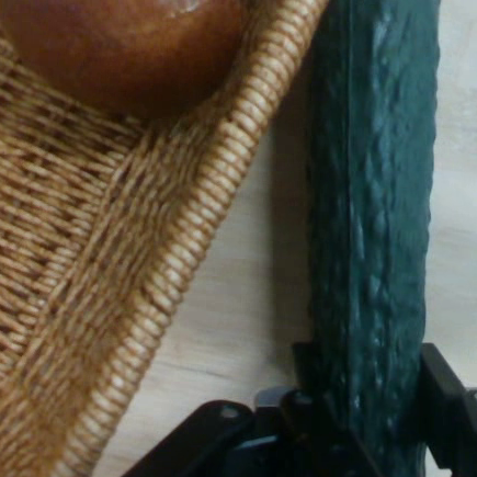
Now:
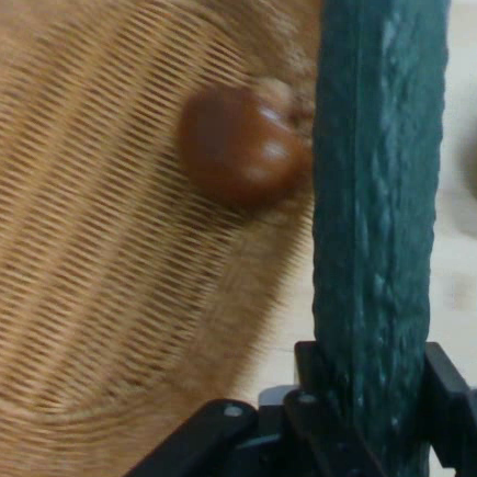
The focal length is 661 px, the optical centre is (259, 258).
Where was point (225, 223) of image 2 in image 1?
[99, 141]
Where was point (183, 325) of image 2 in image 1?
[13, 323]
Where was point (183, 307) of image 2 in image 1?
[16, 291]
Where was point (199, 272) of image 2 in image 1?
[48, 229]
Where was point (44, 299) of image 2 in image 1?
out of view
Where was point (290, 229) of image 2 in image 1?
[209, 154]
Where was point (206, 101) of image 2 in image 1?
out of view
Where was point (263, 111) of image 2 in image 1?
out of view
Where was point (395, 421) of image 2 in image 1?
moved
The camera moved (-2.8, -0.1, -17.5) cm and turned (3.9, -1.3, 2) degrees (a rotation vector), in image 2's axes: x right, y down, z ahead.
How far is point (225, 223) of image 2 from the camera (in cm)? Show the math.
Same point in image 1: (99, 141)
Lens distortion: small
With the camera's turn undone = (99, 141) rotated by (-3.9, 1.3, -2) degrees = (113, 193)
Shift in x = 113 - 225 = -112 px
Pixels from centre = 113 - 259 = -146 px
Depth = (focal length × move right - pixels from centre × move ahead) / shift = (661 × (-2.8) - (-146) × (-17.5)) / (-112) = (-1850.8 - 2555) / (-112) = -4405.8 / (-112) = 39.3 cm
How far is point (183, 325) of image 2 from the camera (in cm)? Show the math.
Same point in image 1: (13, 323)
Lens distortion: small
With the camera's turn undone = (13, 323) rotated by (-3.9, 1.3, -2) degrees = (31, 376)
Shift in x = 31 - 183 = -152 px
Pixels from centre = 31 - 259 = -228 px
Depth = (focal length × move right - pixels from centre × move ahead) / shift = (661 × (-2.8) - (-228) × (-17.5)) / (-152) = (-1850.8 - 3990) / (-152) = -5840.8 / (-152) = 38.4 cm
